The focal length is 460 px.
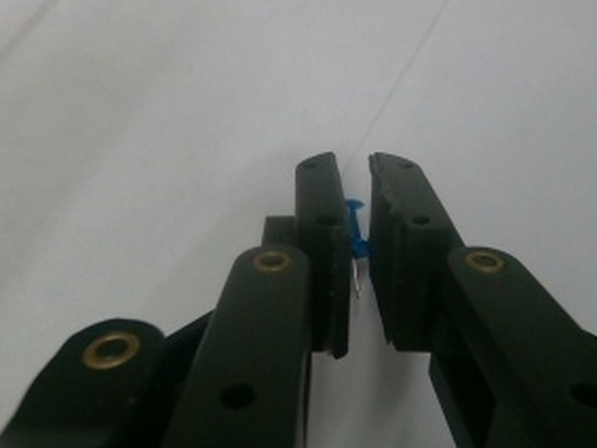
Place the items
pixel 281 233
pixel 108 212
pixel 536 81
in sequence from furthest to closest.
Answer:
1. pixel 536 81
2. pixel 108 212
3. pixel 281 233

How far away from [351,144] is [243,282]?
6.5 centimetres

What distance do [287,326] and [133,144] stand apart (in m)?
0.08

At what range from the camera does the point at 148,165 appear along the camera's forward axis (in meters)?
0.12

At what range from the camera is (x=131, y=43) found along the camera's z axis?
131mm

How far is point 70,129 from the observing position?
12.2 centimetres

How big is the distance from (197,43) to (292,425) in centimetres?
11.4

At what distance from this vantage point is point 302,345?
0.204 feet

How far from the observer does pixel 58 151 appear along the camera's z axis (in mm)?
120

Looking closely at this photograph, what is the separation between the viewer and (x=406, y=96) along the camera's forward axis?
0.432ft

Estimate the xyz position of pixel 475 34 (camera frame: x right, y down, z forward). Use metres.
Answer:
(0.055, -0.059, 0.140)

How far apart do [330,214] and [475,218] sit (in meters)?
0.06

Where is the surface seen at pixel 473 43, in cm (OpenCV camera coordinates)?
(5.4, -5.5, 13.9)

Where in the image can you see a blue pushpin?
[357,235]

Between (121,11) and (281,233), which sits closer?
(281,233)

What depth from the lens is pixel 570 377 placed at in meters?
0.05

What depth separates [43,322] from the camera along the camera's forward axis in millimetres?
108

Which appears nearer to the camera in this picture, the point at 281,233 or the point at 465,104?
the point at 281,233
